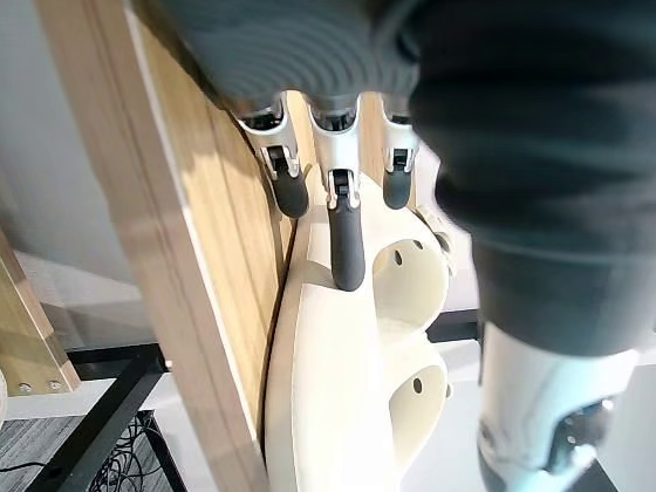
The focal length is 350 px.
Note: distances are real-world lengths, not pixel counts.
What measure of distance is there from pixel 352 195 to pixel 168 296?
0.07 meters

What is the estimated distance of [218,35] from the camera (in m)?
0.07

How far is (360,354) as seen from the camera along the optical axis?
105mm

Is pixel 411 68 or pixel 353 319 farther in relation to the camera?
pixel 353 319

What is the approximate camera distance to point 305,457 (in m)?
0.08

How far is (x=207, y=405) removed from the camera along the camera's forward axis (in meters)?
0.08

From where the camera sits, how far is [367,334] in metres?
0.11

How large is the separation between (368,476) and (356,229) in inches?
2.91

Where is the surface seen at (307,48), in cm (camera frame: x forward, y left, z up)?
(6.9, 0.4, 3.7)

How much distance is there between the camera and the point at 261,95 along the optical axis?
86mm

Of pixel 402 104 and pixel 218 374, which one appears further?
pixel 402 104

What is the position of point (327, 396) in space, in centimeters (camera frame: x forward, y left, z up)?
(9.4, 0.0, -4.1)

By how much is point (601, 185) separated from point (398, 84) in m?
0.04

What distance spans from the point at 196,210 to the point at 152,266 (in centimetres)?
1.3

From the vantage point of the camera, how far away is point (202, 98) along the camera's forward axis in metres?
0.07

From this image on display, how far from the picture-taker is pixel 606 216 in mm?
42

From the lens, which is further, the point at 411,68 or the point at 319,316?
the point at 319,316

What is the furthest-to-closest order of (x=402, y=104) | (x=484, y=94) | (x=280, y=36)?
(x=402, y=104) → (x=280, y=36) → (x=484, y=94)

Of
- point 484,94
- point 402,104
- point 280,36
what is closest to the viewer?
point 484,94

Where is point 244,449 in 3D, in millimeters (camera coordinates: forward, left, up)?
(85, 20, -50)

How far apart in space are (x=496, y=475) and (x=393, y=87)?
0.260 feet

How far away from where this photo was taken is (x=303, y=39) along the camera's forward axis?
0.07 meters

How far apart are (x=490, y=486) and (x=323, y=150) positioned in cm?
9.5
